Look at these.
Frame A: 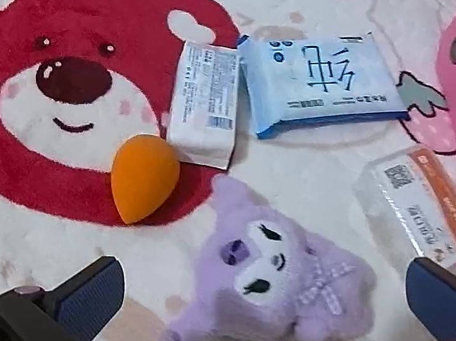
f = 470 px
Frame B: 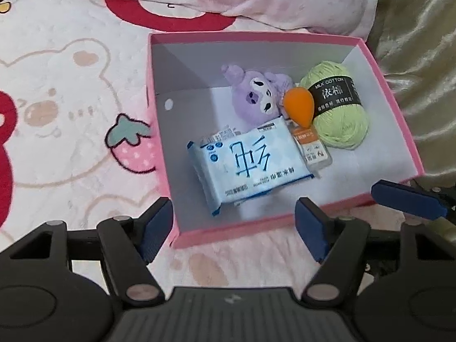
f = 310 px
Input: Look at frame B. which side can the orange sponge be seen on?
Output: Right.
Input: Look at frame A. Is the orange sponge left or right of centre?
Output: Left.
